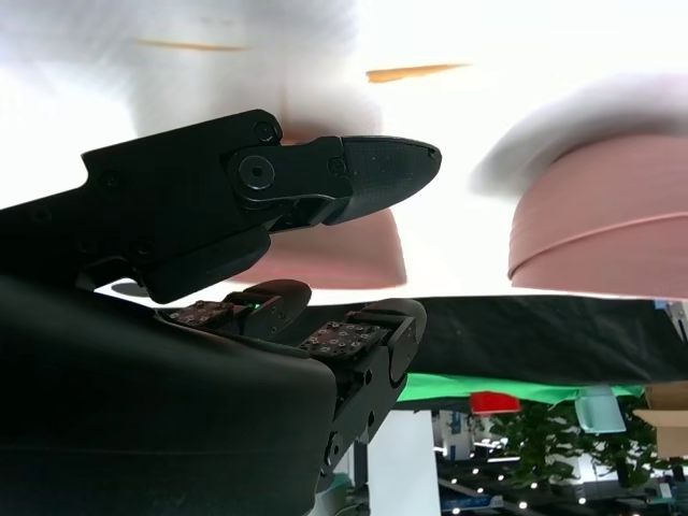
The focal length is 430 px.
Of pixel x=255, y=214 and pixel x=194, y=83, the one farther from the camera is pixel x=194, y=83.
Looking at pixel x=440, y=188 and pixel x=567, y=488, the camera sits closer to pixel x=440, y=188.
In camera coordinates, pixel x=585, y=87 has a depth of 0.19 meters.
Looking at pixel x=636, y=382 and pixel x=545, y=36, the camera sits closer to pixel x=545, y=36.
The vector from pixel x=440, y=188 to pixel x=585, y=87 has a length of 0.10 meters.
